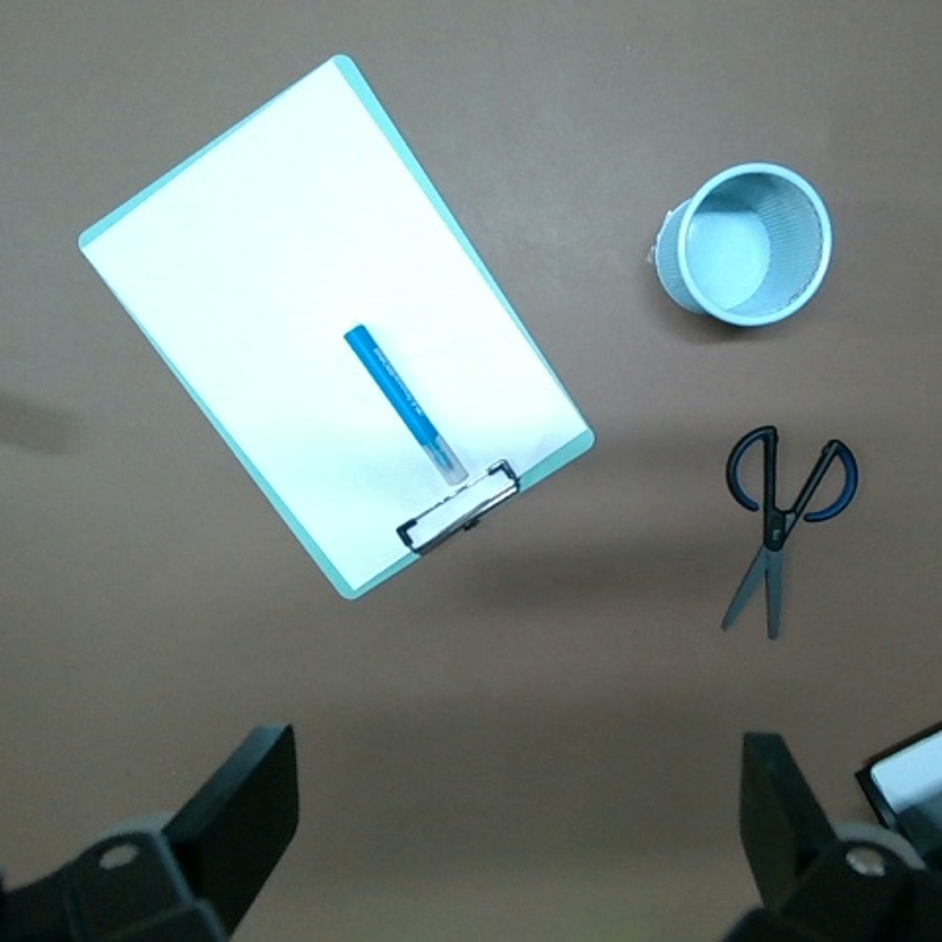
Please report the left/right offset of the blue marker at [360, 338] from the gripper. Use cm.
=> 13.2 cm left.
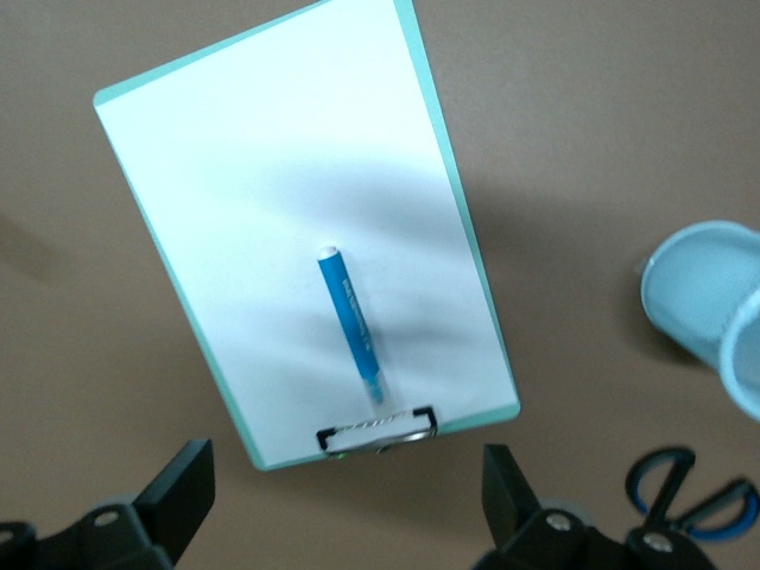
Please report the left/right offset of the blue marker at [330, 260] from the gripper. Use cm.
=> 2.3 cm left.
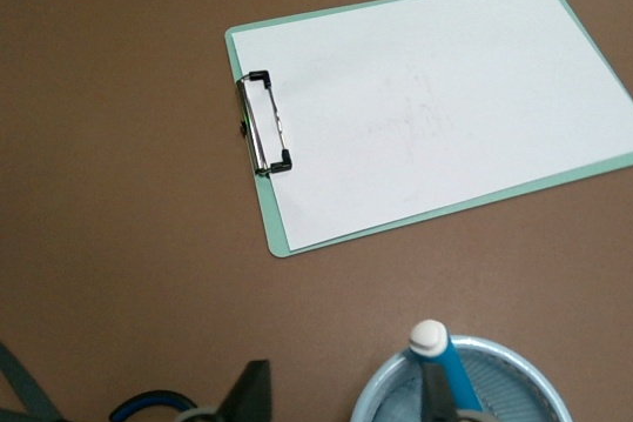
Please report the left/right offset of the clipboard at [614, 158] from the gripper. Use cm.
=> 19.3 cm right.
